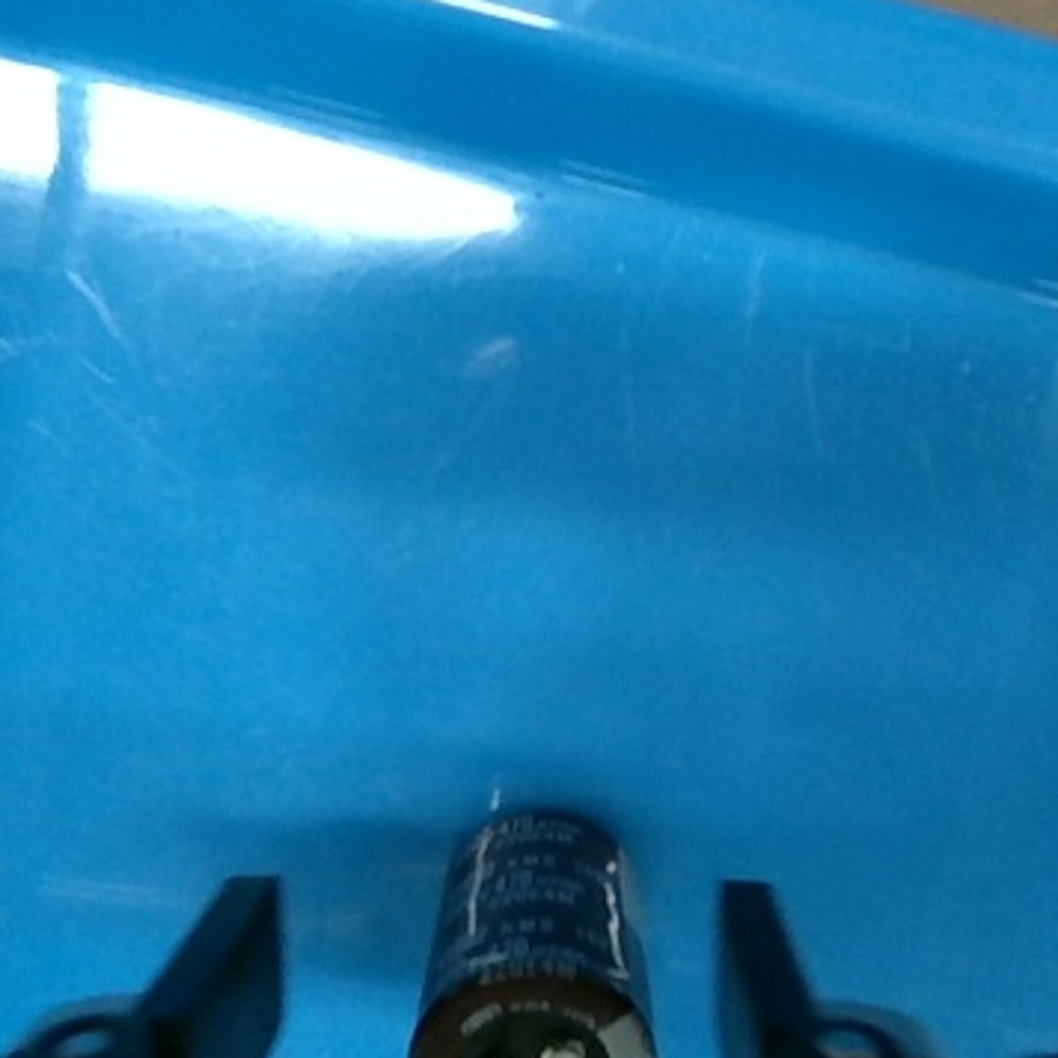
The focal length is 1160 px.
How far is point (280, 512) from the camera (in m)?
0.164
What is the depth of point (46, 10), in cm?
14.1
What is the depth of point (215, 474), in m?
0.163
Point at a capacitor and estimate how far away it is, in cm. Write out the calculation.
Position in the image: (536, 991)
Edges: (423, 994), (646, 994)
Span in the image = 646 - 423 = 223 px
Real span ~ 2.8 cm
Distance from the camera = focal length * real span / span in the image = 1160 * 2.8 / 223 = 14.6 cm
